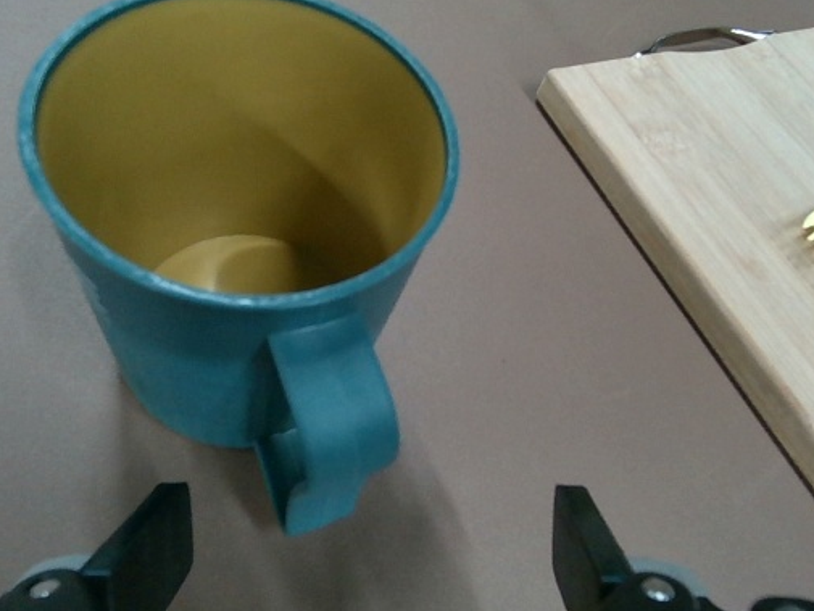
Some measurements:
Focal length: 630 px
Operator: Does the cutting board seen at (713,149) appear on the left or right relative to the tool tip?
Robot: Right.
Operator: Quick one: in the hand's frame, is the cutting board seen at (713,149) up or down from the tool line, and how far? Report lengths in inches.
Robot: 4.5 inches up.
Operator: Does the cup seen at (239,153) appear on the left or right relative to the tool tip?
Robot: Left.
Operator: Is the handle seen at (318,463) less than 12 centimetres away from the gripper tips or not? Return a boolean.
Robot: True
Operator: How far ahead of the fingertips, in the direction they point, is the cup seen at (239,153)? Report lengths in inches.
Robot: 1.0 inches.
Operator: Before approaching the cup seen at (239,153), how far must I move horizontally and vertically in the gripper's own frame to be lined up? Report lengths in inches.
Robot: 1.5 inches left / 3.9 inches up.
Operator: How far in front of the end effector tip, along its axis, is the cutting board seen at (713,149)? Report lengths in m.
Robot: 0.129 metres.
